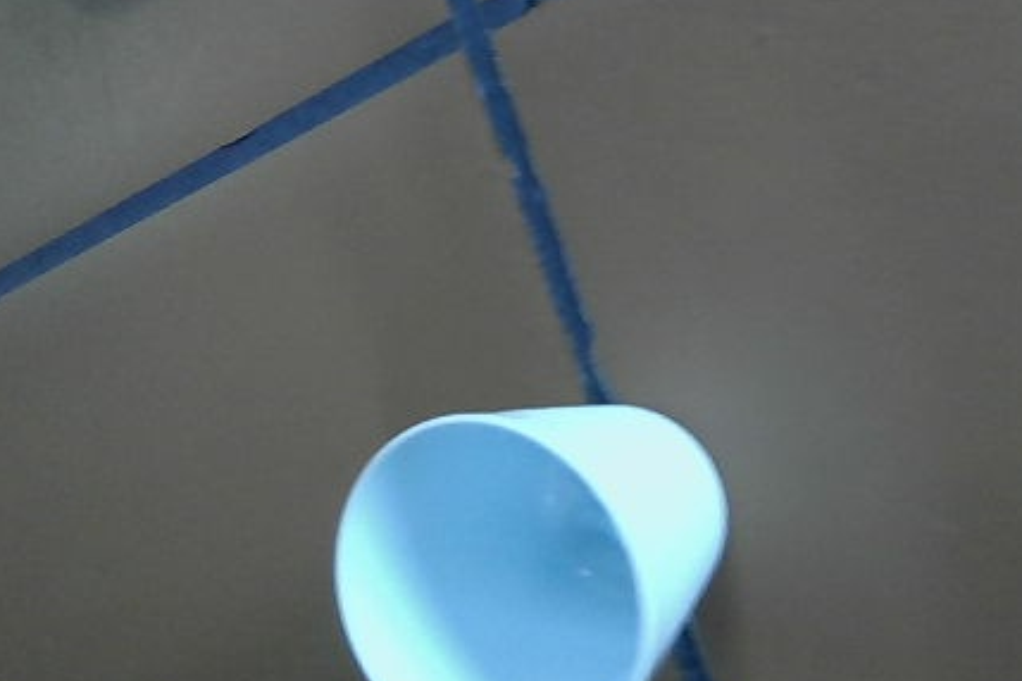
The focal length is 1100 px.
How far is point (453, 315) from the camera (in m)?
0.333
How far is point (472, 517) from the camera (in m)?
0.283
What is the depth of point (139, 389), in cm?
39.4
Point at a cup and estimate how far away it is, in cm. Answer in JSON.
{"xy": [530, 553], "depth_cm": 30.0}
